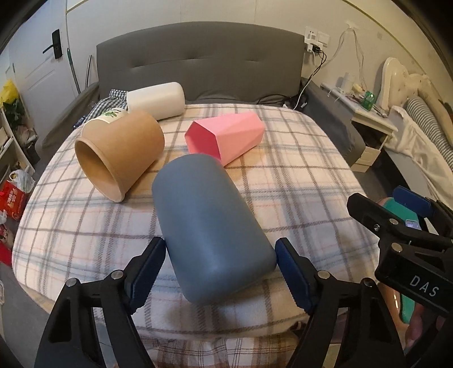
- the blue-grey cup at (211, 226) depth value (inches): 3.9
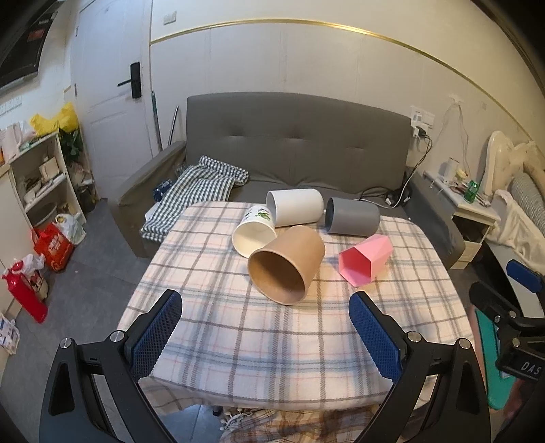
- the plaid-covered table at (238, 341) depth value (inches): 9.2
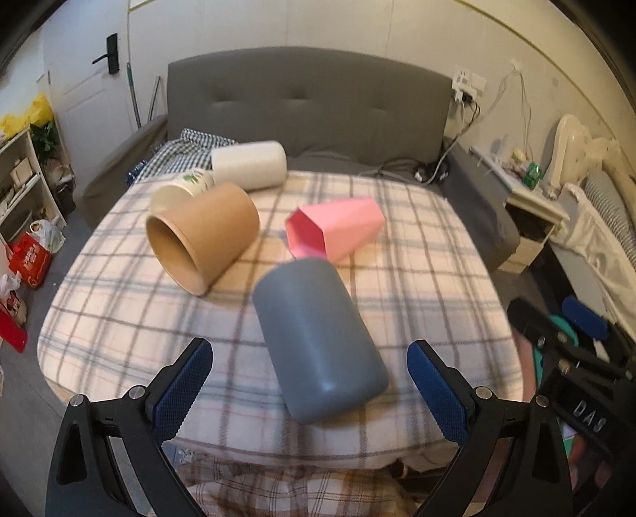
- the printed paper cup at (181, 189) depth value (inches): 9.1
